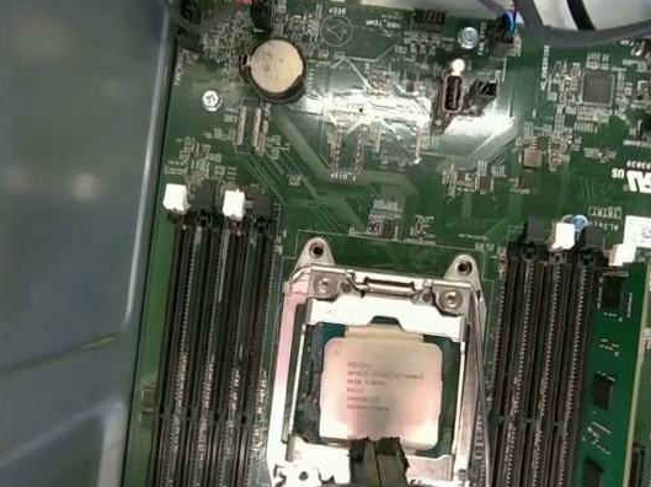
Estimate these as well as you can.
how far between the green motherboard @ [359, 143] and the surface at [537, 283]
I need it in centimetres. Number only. 8.4
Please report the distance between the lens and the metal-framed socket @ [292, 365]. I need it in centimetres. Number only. 18.0
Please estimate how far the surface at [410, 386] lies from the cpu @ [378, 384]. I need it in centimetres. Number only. 1.2
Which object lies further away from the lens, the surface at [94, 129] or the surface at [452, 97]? surface at [452, 97]
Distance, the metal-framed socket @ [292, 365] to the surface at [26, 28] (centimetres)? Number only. 12.7
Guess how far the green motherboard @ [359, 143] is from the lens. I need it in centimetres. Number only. 18.6
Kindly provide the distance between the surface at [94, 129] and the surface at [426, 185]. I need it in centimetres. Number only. 11.3
